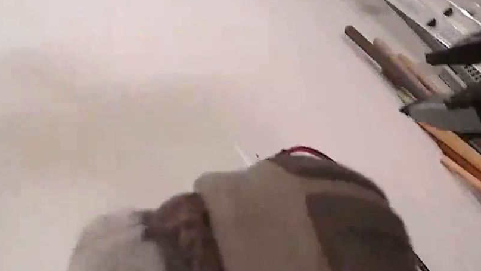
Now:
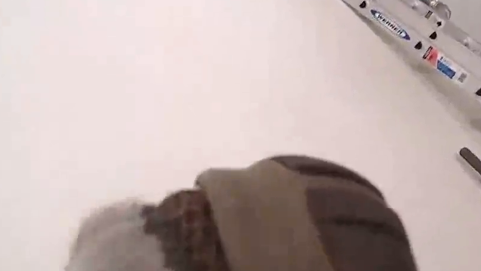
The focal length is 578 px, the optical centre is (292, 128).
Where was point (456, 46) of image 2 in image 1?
out of view
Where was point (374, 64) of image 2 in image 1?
out of view
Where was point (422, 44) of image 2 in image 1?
out of view
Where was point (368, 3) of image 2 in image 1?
out of view
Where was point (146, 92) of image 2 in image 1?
out of view
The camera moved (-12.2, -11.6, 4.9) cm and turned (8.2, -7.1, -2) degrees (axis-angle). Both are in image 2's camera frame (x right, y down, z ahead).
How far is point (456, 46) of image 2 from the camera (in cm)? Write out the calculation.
In image 1: out of view, so can't triangulate
Estimated depth ≈ 217.8 cm
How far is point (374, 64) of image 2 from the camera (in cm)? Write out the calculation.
In image 1: out of view, so can't triangulate
Estimated depth ≈ 205.1 cm
